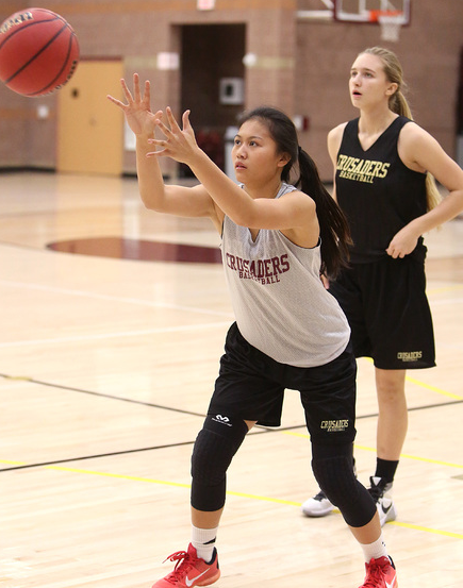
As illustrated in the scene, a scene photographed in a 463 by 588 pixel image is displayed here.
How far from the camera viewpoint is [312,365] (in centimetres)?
550

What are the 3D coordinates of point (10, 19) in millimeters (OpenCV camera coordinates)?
(-1152, -1429, 10364)

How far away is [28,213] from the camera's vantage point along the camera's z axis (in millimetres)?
25885

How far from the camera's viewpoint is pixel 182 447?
8.19 m

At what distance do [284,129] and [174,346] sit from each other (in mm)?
6741

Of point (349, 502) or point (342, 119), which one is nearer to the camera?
point (349, 502)

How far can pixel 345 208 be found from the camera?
709cm

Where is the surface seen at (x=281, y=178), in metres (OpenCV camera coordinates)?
(0.14, -0.32, 5.52)

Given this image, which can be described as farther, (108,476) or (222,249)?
(108,476)

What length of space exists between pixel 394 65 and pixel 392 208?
514 mm

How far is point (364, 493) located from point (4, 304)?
903cm

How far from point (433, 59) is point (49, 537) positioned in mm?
31875

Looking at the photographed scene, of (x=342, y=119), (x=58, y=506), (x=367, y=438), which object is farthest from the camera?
(x=342, y=119)

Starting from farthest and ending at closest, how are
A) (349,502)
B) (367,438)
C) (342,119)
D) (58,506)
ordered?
1. (342,119)
2. (367,438)
3. (58,506)
4. (349,502)

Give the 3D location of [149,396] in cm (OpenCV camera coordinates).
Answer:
(-40, 50, 979)

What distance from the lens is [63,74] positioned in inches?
397

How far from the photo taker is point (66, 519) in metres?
6.60

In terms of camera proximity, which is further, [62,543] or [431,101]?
[431,101]

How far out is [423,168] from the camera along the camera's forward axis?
6878 millimetres

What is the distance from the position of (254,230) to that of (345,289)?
5.26ft

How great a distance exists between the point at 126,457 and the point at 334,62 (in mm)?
27707

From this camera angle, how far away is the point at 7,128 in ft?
131

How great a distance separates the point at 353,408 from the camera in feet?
18.3
